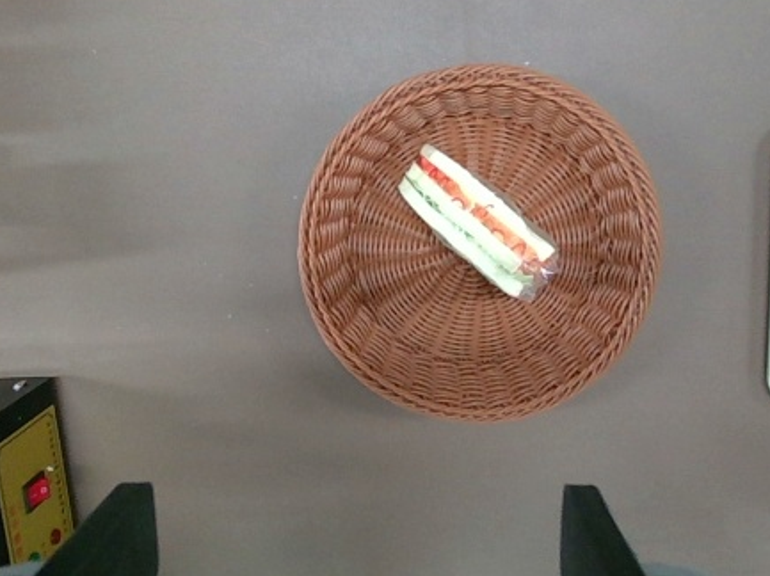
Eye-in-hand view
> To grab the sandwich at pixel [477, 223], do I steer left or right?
The lateral correction needed for the sandwich at pixel [477, 223] is to the right.
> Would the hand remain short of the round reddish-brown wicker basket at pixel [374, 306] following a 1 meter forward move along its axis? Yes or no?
No.
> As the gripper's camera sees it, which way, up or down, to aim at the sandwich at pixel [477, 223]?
From the wrist cam's viewpoint, getting the tool on the sandwich at pixel [477, 223] means going up.
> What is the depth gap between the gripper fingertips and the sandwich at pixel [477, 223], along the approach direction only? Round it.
The fingertips would come level with the sandwich at pixel [477, 223] after a forward move of 0.36 meters.
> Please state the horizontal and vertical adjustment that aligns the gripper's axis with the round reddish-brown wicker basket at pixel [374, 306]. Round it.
The sideways and vertical offset from the gripper's axis to the round reddish-brown wicker basket at pixel [374, 306] is 0.02 meters to the left and 0.05 meters down.
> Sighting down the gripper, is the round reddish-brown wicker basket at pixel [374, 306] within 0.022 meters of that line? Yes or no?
No.
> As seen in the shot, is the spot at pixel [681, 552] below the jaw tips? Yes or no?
Yes.
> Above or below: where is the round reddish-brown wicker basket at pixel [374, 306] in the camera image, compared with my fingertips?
In the camera image, the round reddish-brown wicker basket at pixel [374, 306] is above the fingertips.
